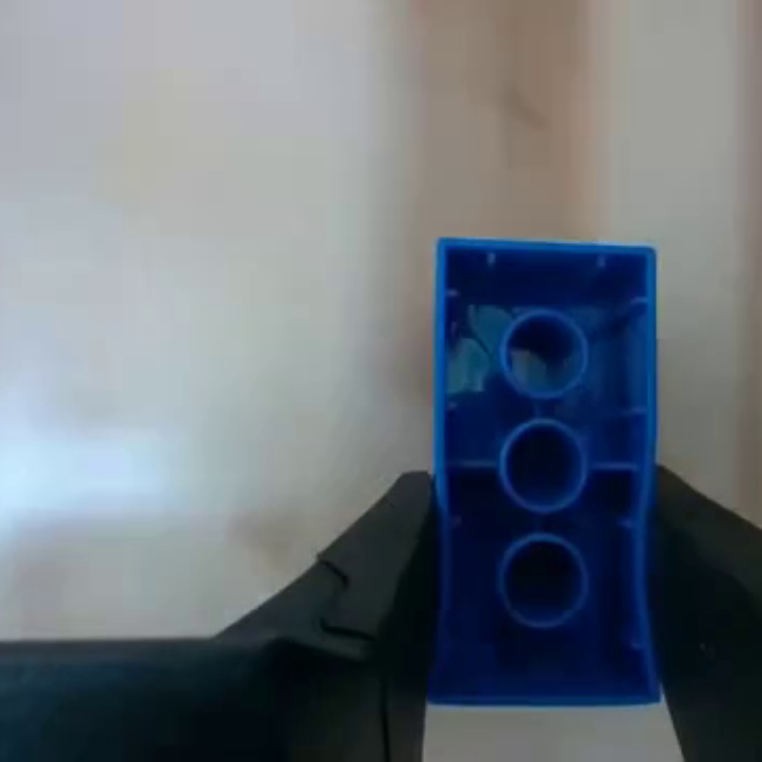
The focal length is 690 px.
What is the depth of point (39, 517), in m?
0.108
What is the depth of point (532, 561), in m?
0.101
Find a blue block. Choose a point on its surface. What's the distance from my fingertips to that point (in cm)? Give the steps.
Where the fingertips would meet: pixel (531, 508), depth ~ 11.0 cm
Blue block: pixel (542, 373), depth ~ 10.7 cm
Ahead = object depth - fingertip depth = 10.7 - 11.0 = -0.3 cm
Right of the fingertips ~ 0.2 cm
Down from the fingertips ~ -2.1 cm
Straight-line distance = sqrt(ahead**2 + right**2 + down**2) = sqrt((-0.3)**2 + 0.2**2 + (-2.1)**2) = 2.1 cm
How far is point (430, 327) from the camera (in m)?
0.126
